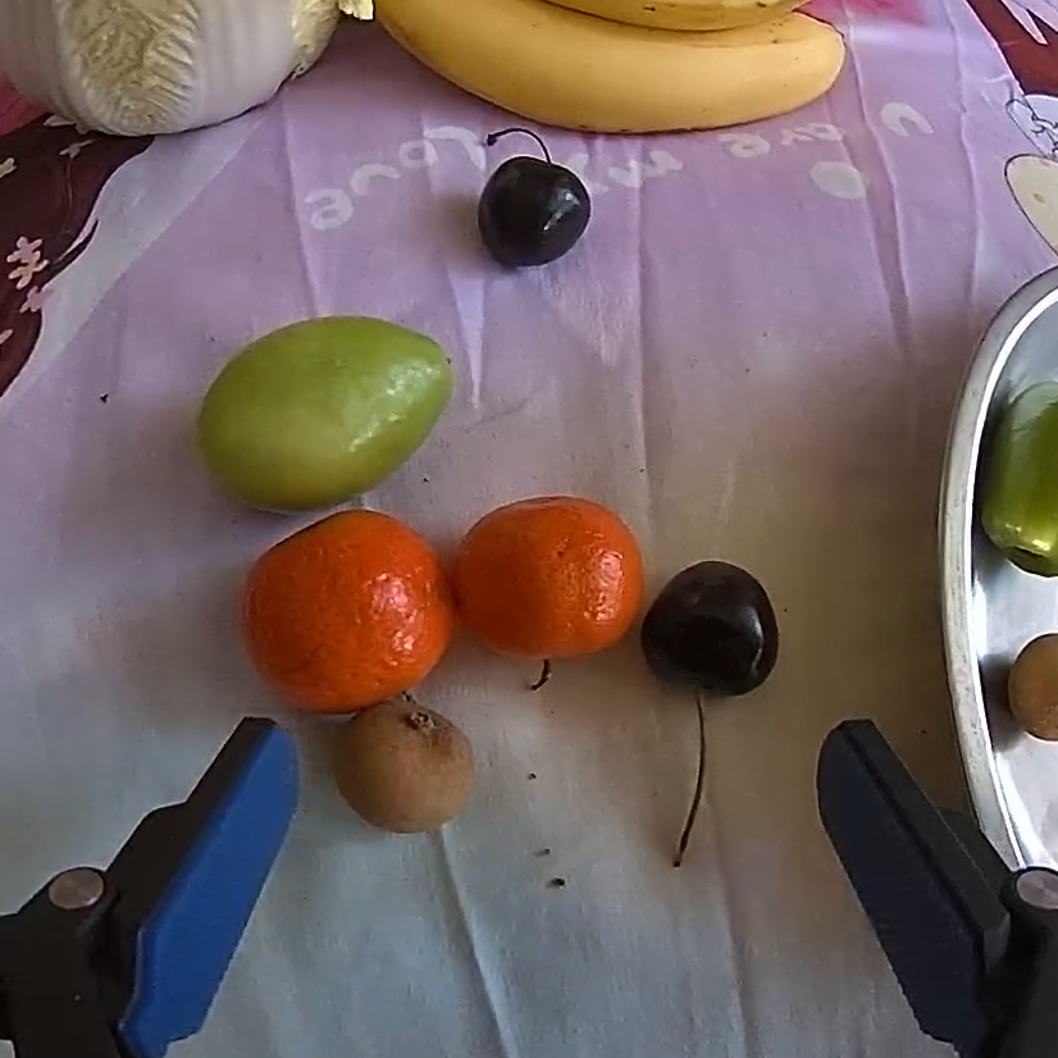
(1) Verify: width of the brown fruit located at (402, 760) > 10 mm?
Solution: yep
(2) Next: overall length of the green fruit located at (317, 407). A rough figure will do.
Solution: 54 mm
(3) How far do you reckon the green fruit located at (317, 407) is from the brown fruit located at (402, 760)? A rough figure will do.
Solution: 68 mm
